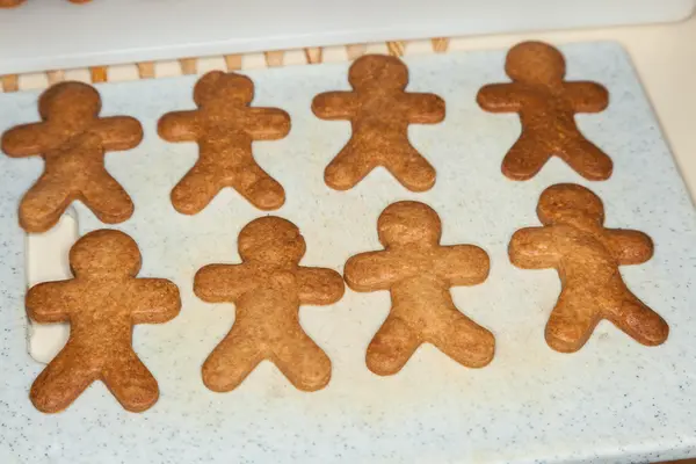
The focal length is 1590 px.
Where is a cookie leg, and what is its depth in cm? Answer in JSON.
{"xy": [62, 382], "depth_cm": 76.4}
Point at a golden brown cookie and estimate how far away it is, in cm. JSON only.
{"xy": [101, 323], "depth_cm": 78.5}
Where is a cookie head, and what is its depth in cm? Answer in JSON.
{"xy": [104, 254], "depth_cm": 80.7}
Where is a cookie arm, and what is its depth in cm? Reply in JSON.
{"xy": [222, 282], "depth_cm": 79.9}
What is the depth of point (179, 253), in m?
0.818
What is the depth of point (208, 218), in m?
0.833
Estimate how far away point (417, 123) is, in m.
0.875
